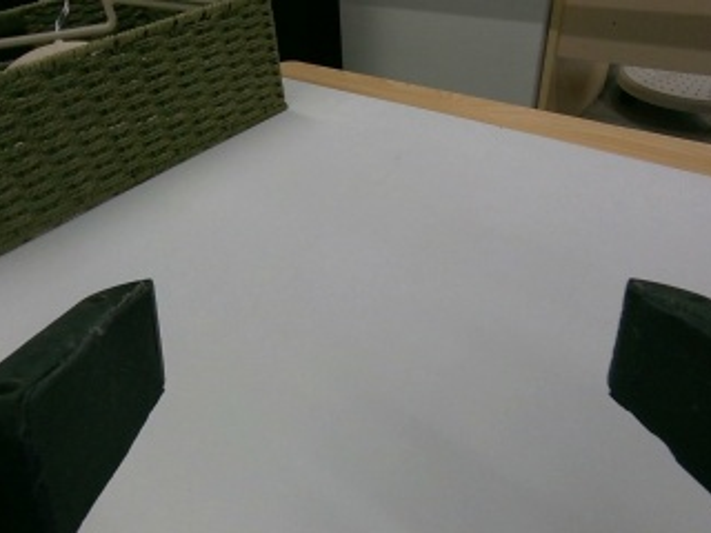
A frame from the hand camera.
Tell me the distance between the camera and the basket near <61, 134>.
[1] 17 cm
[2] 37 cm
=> 2
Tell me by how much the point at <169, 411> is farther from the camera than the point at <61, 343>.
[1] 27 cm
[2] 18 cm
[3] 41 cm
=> 2
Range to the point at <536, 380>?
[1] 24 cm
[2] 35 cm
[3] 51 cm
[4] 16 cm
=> 1
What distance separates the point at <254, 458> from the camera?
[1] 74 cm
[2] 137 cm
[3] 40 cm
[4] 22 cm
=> 4
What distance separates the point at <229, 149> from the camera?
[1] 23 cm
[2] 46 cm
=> 2
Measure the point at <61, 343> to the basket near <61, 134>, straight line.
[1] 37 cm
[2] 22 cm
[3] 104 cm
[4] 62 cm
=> 1
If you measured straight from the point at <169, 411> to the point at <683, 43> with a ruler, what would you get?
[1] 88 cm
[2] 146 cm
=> 2
